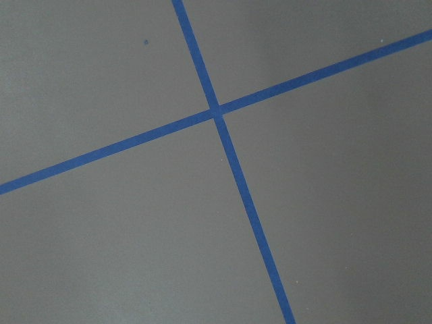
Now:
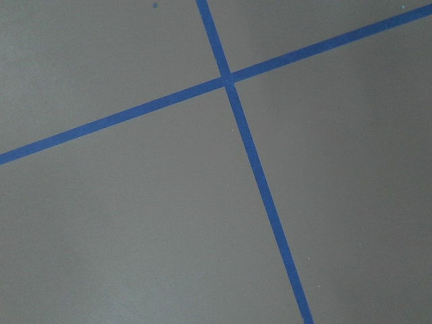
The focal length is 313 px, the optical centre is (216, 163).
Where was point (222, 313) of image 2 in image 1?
out of view
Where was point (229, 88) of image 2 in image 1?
[217, 119]
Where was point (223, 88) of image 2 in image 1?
[212, 119]
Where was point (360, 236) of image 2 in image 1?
[346, 260]
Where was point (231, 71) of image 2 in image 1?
[220, 103]
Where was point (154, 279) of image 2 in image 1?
[148, 304]
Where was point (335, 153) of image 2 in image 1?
[320, 180]
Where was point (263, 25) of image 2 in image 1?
[249, 60]
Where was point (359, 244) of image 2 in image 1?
[345, 268]
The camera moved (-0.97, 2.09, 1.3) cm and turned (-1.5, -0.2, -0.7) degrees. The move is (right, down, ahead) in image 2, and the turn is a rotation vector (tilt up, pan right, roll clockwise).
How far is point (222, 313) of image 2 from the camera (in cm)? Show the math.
Same point in image 1: out of view, so can't triangulate
Depth by eye: about 33.1 cm
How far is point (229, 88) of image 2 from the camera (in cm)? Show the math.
Same point in image 1: (217, 119)
Lens distortion: small
With the camera's turn undone = (217, 119) rotated by (1.5, 0.2, 0.7) degrees = (219, 111)
Shift in y = 111 - 88 = 23 px
Pixels from centre = 111 - 163 = -52 px
Depth = (focal length * move down - pixels from centre * move ahead) / shift = (313 * 2.09 - (-52) * 1.3) / 23 = (654.17 - (-67.6)) / 23 = 721.77 / 23 = 31.4 cm
